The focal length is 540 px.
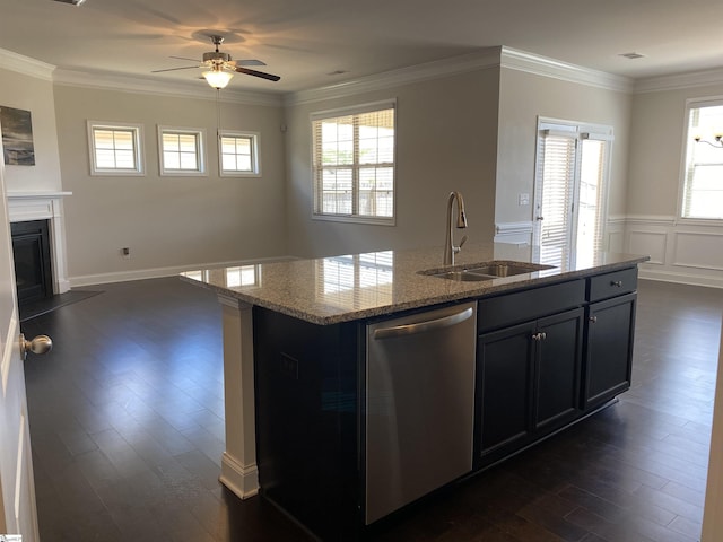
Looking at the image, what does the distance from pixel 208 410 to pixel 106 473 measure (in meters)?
0.78

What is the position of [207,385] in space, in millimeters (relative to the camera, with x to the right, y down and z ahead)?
(-1051, 782, 3678)

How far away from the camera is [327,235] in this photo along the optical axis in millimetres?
8539

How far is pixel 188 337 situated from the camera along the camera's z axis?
4.83 m

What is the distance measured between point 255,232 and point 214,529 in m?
7.03

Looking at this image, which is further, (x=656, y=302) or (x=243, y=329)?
(x=656, y=302)

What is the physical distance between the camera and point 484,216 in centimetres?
621

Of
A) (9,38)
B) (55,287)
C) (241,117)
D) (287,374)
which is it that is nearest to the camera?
(287,374)

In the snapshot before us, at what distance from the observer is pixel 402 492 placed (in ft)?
6.99

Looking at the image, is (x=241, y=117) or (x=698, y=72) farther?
(x=241, y=117)

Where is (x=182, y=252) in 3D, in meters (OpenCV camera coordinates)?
(-2.69, -0.28, 8.12)

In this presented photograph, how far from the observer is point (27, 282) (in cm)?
623

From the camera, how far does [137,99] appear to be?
7441mm

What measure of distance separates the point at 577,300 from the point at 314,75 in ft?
17.8

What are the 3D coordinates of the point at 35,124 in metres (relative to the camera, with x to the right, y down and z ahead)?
(-3.85, -1.73, 6.38)

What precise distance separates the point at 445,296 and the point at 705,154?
6875mm

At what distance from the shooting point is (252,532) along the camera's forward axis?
215cm

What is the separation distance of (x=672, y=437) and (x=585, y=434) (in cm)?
46

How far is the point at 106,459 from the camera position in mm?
2711

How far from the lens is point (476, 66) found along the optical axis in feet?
19.9

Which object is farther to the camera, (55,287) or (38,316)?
(55,287)

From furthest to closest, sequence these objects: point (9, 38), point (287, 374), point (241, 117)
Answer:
point (241, 117) → point (9, 38) → point (287, 374)

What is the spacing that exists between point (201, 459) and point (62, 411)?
44.2 inches
